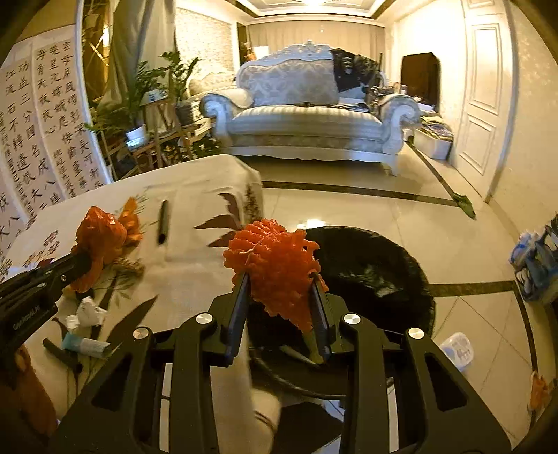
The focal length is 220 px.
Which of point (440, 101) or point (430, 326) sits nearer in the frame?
point (430, 326)

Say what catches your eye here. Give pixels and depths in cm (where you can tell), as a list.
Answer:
- mesh (276, 265)
- bin (377, 276): 30.5 cm

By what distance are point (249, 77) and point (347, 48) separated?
406.1cm

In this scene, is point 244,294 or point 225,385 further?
point 225,385

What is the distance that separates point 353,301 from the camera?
310 mm

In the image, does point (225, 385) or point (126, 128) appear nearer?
point (225, 385)

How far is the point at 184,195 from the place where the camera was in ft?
1.078

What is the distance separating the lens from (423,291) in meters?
0.247

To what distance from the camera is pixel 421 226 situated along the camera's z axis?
1187 mm

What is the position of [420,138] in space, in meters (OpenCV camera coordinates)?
(1.807, -1.121, 2.167)

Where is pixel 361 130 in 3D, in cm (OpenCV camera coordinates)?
(65.2, -76.1, 151.3)

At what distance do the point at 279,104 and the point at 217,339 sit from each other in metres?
2.325

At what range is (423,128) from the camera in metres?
2.051

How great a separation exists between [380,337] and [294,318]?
0.185 ft

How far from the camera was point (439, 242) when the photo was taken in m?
1.061

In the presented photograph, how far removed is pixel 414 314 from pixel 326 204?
1224 mm

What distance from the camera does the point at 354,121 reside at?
1.477m

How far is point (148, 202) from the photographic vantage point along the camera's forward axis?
1.094 feet
